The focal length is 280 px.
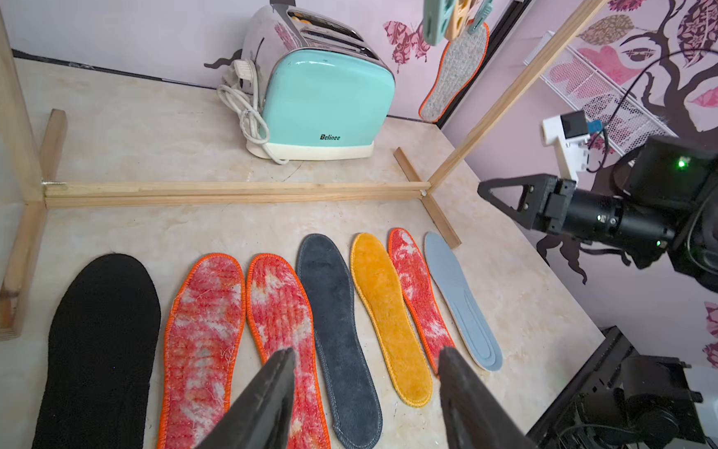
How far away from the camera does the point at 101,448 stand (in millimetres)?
228

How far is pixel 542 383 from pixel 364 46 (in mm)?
630

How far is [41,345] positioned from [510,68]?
1065 millimetres

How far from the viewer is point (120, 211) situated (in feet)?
1.107

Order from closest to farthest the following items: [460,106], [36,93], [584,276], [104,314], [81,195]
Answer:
[104,314]
[81,195]
[36,93]
[584,276]
[460,106]

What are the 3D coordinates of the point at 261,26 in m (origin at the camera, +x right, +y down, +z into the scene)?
(-0.158, -0.299, 0.430)

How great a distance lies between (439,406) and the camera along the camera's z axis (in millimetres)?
375

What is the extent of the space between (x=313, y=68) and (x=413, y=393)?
0.438 m

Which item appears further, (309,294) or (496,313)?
(496,313)

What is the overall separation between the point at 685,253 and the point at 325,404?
0.411 meters

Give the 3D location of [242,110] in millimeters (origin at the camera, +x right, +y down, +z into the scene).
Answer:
(-182, -168, 425)

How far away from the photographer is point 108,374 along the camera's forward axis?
0.252m

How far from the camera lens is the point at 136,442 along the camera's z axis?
238 millimetres

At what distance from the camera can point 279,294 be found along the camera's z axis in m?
0.357

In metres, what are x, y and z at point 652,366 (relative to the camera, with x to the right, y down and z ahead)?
(0.403, 0.182, 0.384)

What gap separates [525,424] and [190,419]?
17.21 inches

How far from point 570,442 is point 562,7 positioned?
891 mm

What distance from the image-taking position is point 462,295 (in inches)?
20.01

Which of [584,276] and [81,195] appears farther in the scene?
[584,276]

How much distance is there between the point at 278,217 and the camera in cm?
43.2

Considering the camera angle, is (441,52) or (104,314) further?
(441,52)

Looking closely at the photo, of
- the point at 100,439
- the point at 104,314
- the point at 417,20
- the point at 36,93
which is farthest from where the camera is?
the point at 417,20

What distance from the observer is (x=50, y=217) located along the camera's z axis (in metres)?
0.302
